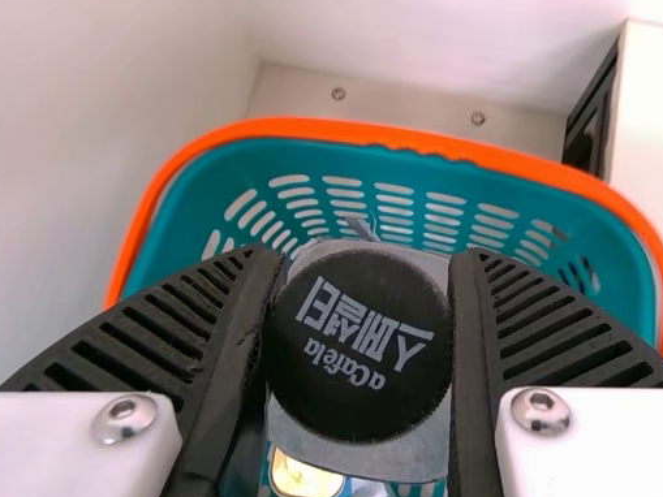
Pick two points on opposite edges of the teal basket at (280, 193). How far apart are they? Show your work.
Real size ≈ 25.3 cm
Opposite edges: (155, 211), (648, 257)
Size in the image = √((648 - 155)² + (257 - 211)²) = 495 px
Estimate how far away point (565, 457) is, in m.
0.061
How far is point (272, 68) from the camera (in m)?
0.505
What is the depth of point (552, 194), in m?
0.279
